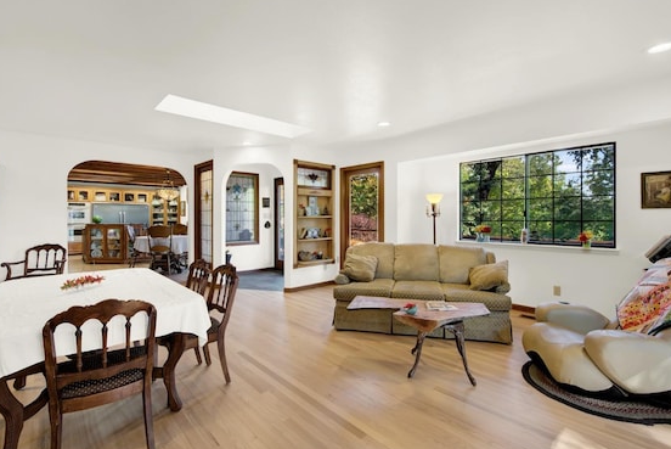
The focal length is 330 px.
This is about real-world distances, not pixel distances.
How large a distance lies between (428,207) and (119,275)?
4274 millimetres

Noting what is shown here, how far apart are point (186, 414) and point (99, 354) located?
70 cm

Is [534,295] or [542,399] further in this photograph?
[534,295]

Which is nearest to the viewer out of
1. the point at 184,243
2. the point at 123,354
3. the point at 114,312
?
the point at 114,312

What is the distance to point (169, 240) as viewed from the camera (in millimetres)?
7381

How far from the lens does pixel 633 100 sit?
313 cm

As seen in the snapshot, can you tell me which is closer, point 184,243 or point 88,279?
point 88,279

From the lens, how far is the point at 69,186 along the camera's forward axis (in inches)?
390

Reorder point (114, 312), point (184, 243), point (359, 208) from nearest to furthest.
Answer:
point (114, 312)
point (359, 208)
point (184, 243)

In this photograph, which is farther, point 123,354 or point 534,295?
point 534,295

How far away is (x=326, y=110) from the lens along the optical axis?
379 centimetres

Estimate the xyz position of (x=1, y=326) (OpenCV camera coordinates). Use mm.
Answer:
(-1700, 519, 1719)

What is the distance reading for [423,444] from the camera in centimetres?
194

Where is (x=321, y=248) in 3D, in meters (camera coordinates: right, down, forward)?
(-0.26, 0.45, 6.32)

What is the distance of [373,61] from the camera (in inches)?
102

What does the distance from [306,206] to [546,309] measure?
13.2 feet

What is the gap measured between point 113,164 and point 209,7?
6441 millimetres

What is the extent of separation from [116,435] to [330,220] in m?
4.66

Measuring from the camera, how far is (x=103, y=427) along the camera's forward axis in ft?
6.99

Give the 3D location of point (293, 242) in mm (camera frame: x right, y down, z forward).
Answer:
(-705, 304, 5669)

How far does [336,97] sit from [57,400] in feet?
10.2

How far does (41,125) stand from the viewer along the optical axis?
427 centimetres

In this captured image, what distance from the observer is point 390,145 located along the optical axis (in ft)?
17.7
